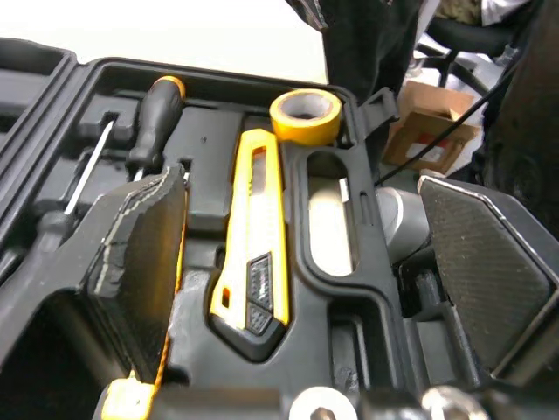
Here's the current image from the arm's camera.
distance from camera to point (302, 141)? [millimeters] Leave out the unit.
223
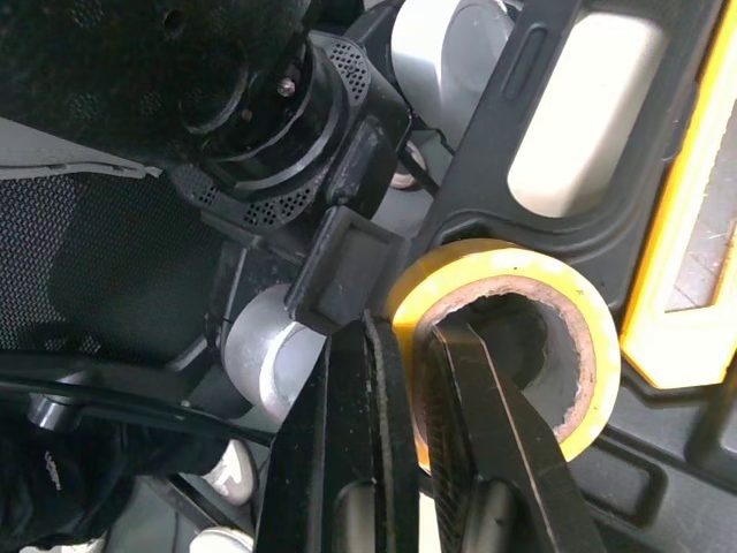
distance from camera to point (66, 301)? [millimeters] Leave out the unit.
412
